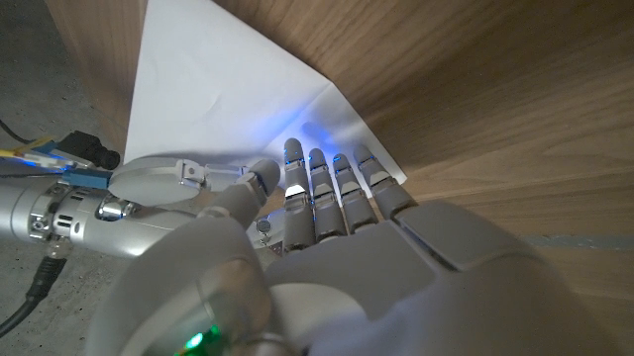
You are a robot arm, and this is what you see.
The picture puts the surface at (396, 72) at a depth of 0.142 meters.
The distance from the camera to the surface at (492, 46) is 0.112 meters.
The surface at (58, 66) is at a depth of 0.671 meters.
The straight-line distance between the surface at (57, 315) and the surface at (490, 165) is 0.928 meters.
The range from the camera to the surface at (332, 64) is 0.157 meters.
Looking at the surface at (556, 52) and the surface at (57, 315), the camera sits closer to the surface at (556, 52).
The distance between the lens and the surface at (490, 165) is 0.163 meters.
The 3D distance between the surface at (332, 64) and the surface at (556, 52) comes to 0.115 meters.
